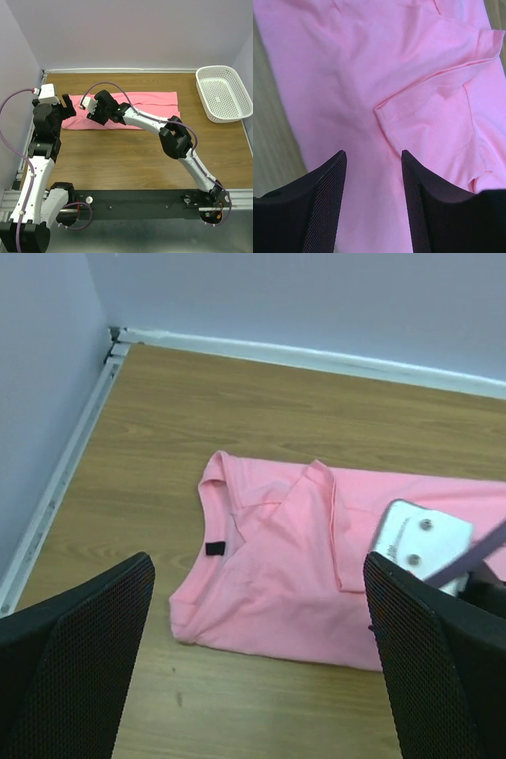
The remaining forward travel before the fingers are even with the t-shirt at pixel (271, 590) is 12 centimeters.
